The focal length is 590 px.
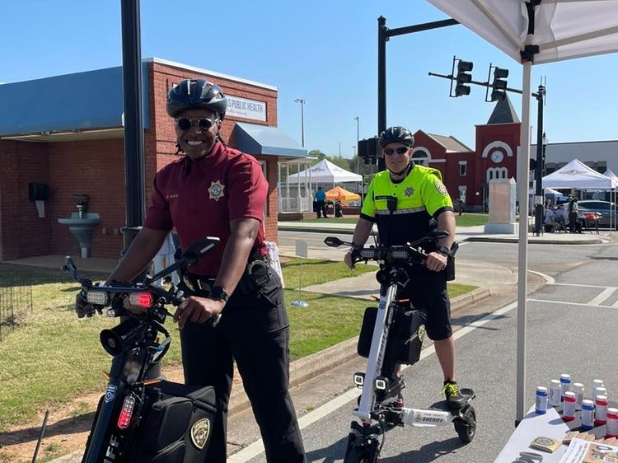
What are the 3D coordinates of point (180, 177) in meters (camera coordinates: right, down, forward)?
(-0.60, -0.25, 2.76)

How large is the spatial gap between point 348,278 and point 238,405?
7.23m

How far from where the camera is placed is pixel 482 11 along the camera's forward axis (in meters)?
3.32

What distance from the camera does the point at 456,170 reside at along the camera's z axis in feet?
186

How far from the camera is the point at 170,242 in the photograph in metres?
8.72

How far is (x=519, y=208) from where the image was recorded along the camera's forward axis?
3814mm

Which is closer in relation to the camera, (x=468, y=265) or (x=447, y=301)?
(x=447, y=301)

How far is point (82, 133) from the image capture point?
476 inches

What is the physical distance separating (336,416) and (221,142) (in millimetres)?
2805

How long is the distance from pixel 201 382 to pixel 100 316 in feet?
17.3

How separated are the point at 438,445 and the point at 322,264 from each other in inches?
399

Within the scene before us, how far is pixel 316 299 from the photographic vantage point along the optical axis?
9367 mm

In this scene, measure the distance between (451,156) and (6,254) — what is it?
48938 millimetres

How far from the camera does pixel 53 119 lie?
11.8m

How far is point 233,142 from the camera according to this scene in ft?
43.6

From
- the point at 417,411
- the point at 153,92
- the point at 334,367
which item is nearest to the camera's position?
the point at 417,411

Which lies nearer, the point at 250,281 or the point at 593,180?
the point at 250,281

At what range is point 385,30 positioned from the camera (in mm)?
11578

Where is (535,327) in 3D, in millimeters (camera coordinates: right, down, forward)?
(3105, 1318, 8086)

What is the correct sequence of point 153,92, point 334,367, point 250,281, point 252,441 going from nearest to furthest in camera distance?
point 250,281, point 252,441, point 334,367, point 153,92

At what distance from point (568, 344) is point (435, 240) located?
4.41 metres

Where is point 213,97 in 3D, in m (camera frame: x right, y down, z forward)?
(-0.43, -0.60, 2.63)

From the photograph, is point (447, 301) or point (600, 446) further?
point (447, 301)
